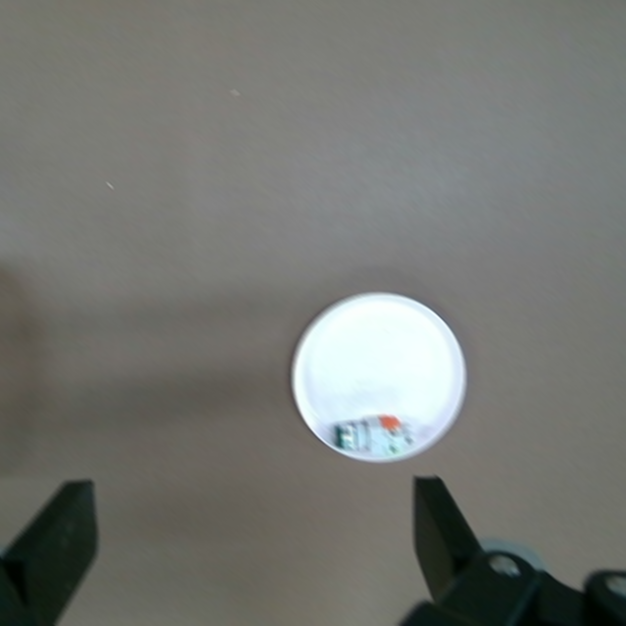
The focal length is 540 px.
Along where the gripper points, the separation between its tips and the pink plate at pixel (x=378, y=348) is 426 millimetres.
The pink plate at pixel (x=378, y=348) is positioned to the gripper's right.
